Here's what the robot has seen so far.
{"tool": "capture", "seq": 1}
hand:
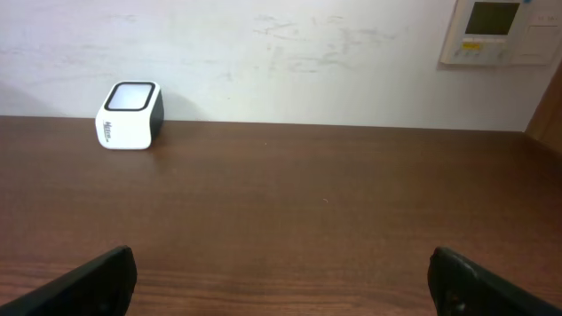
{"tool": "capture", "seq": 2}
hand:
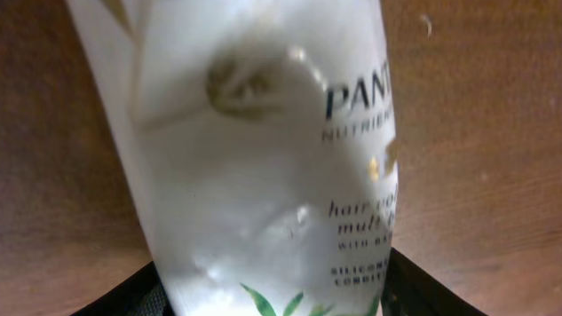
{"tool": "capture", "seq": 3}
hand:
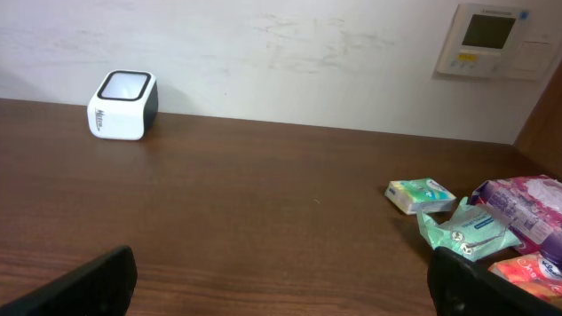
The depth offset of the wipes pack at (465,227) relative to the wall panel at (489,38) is -24 cm.
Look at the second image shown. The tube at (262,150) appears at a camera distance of 6 cm.
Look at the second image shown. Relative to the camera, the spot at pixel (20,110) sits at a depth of 7 cm.
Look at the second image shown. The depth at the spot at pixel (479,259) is 18 cm.
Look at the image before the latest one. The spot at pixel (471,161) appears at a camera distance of 14 cm.
